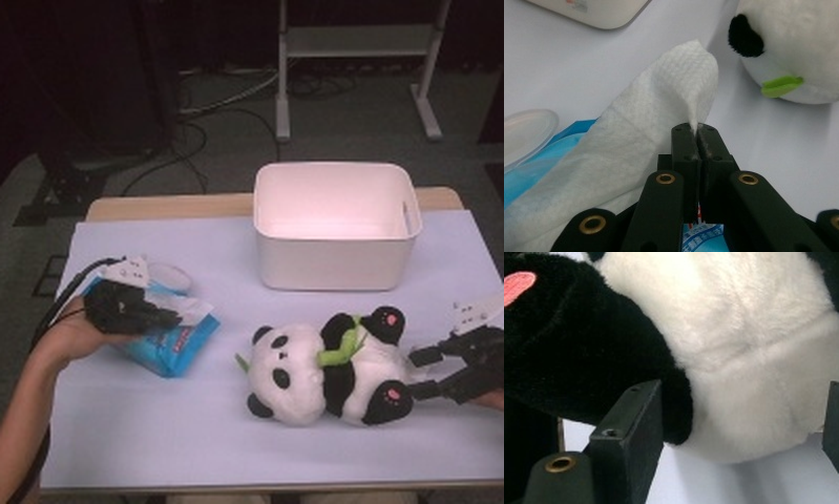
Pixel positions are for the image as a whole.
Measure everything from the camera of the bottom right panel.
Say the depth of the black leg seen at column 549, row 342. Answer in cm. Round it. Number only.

9

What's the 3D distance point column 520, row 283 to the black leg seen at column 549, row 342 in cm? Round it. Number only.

2

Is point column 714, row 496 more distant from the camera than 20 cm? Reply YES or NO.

NO

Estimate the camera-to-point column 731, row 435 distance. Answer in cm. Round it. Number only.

12

